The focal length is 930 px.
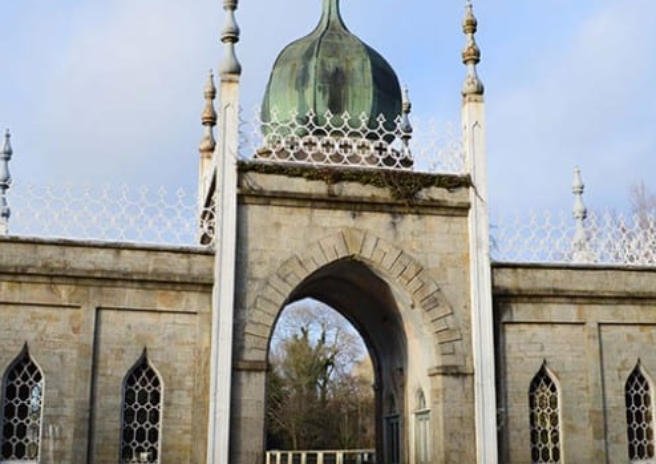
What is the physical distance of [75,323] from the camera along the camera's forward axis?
1498 cm

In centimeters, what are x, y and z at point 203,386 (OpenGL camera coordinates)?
(-202, -250, -1511)

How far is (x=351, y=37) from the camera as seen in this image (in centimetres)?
1997

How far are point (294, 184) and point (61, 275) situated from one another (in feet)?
13.6

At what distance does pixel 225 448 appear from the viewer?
14693 mm

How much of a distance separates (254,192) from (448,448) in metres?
5.38

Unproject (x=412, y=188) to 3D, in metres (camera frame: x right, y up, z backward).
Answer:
(1.47, 0.77, -16.36)

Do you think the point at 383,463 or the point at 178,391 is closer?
the point at 178,391

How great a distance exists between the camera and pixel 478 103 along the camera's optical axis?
17.0 m

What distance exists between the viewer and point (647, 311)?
17249mm

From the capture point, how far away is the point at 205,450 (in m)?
14.9

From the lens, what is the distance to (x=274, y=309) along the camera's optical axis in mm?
15469

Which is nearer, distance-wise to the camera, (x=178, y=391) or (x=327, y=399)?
(x=178, y=391)

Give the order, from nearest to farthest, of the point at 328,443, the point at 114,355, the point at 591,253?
the point at 114,355, the point at 591,253, the point at 328,443

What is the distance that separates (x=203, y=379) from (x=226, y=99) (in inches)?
187

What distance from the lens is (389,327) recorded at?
61.1 ft

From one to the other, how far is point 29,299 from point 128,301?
1.55 metres

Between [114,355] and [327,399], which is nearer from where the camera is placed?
[114,355]

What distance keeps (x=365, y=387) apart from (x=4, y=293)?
38.4m

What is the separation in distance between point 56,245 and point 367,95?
7321 mm

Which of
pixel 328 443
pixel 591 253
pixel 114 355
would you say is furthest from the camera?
pixel 328 443

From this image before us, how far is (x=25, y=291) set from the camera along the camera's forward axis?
1487cm

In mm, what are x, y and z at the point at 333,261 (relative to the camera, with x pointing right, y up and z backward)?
(100, -496, -15881)
